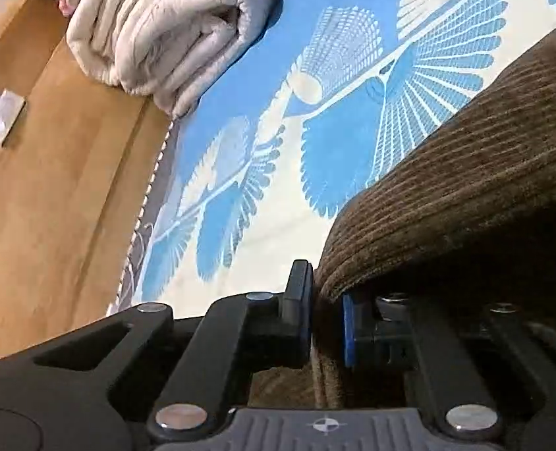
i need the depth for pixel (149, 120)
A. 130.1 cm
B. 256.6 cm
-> A.
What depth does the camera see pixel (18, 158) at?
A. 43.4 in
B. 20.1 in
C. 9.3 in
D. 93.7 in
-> A.
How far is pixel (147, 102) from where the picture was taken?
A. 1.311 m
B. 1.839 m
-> A.
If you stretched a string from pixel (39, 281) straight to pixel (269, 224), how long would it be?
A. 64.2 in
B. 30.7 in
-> B.
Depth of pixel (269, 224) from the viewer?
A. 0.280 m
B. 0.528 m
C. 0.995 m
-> B.
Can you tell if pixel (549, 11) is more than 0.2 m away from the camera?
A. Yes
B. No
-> A.
